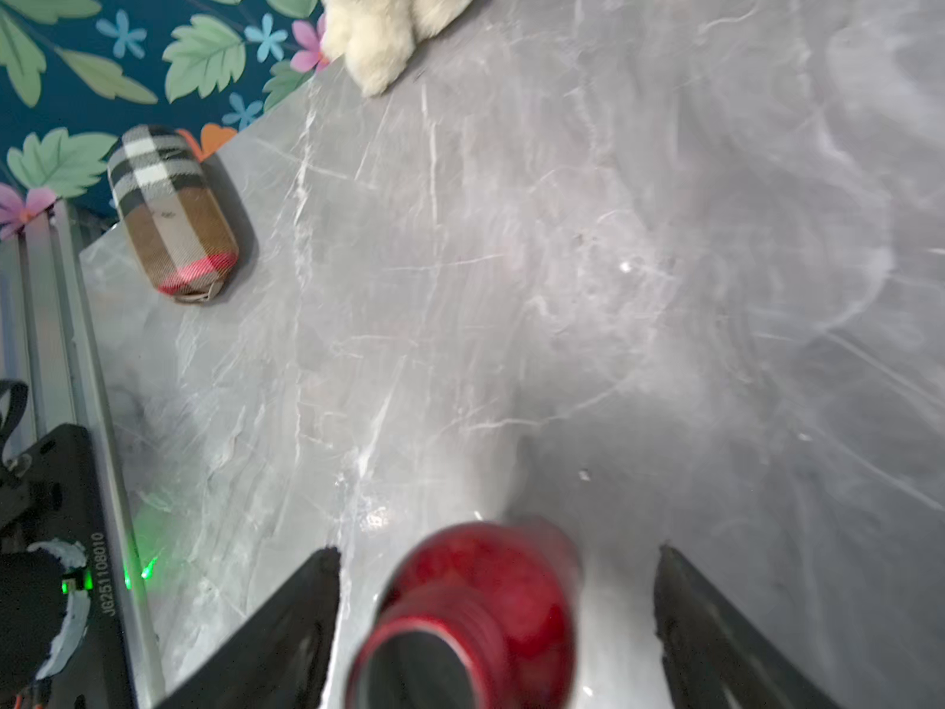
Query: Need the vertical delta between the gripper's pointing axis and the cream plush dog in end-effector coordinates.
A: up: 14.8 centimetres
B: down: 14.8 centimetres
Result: A: up: 14.8 centimetres
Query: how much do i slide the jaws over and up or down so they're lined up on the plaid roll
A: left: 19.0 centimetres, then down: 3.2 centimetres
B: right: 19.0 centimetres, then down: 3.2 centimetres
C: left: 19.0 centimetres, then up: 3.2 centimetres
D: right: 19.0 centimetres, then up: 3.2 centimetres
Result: C: left: 19.0 centimetres, then up: 3.2 centimetres
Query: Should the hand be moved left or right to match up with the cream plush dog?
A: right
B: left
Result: B: left
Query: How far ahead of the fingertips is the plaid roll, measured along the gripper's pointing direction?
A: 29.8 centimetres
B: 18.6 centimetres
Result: B: 18.6 centimetres
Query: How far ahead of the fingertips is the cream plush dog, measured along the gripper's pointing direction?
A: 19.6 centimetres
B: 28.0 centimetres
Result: B: 28.0 centimetres
